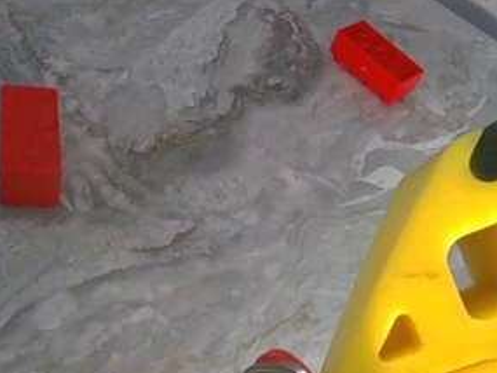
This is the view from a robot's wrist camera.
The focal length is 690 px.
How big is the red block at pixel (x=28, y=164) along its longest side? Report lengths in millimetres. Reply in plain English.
Maybe 66 mm.
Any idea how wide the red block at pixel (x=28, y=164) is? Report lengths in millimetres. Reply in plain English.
I'd put it at 28 mm.
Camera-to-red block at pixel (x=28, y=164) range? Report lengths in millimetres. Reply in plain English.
Around 337 mm.
